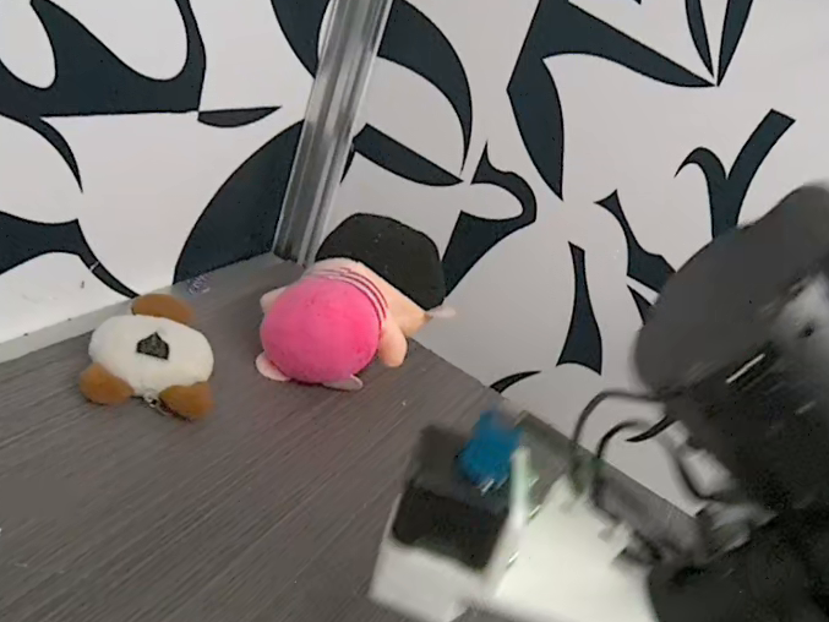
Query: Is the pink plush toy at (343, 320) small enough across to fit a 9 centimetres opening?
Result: No.
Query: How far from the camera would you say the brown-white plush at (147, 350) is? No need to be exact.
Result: 54 centimetres.
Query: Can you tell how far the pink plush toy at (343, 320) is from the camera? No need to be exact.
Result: 61 centimetres.
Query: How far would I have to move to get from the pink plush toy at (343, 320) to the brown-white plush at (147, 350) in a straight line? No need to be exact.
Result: 14 centimetres.
